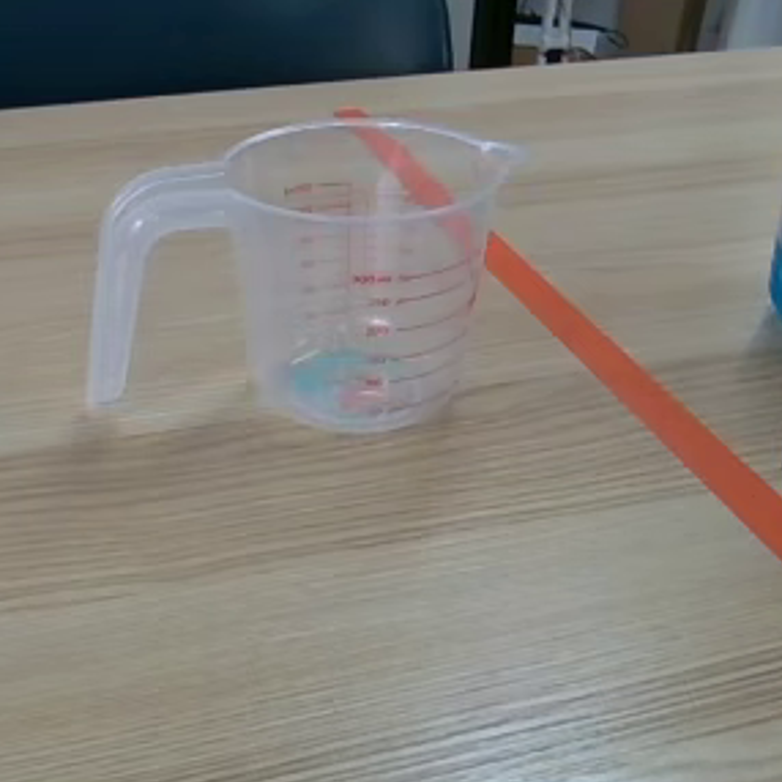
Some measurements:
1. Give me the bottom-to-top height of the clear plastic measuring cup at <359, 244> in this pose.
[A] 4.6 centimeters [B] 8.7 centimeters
[B] 8.7 centimeters
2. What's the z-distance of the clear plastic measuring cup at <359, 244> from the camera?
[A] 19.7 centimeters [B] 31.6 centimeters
[B] 31.6 centimeters
